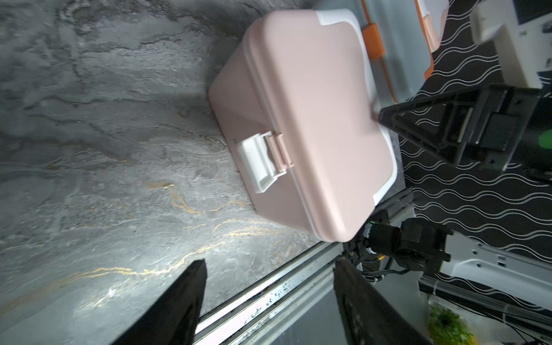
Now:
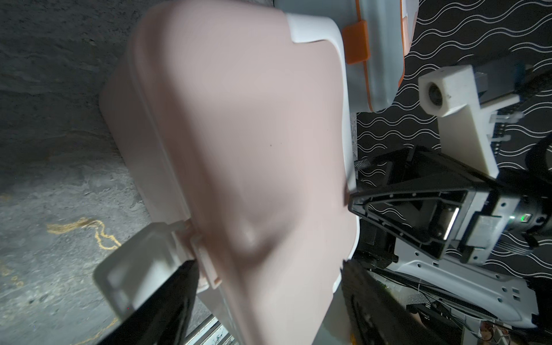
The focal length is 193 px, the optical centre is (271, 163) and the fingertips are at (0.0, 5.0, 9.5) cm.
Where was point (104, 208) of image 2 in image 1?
[177, 177]
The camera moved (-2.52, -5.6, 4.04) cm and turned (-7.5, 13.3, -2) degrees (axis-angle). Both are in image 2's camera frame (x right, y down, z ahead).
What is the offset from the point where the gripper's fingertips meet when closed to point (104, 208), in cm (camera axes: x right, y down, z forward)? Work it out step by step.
Same point in image 1: (177, 177)
Lens distortion: small
Corrected for the turn = (177, 177) rotated by (7.5, -13.3, 2) degrees = (113, 147)
Parallax in y = 147 - 208 = -61 px
Pixels from centre = 147 - 163 = -16 px
Depth = (focal length * move down - pixels from centre * move ahead) / parallax = (193 * (-5.6) - (-16) * 4.04) / (-61) = (-1080.8 - (-64.64)) / (-61) = -1016.16 / (-61) = 16.7 cm
Right of the camera ~ -14.4 cm
Down from the camera ~ 3.7 cm
Offset = (right, down, depth) - fingertips = (-14.4, 3.7, 16.7) - (0.0, 5.0, 9.5) = (-14.4, -1.3, 7.2) cm
Would the fingertips close on that exact spot? no
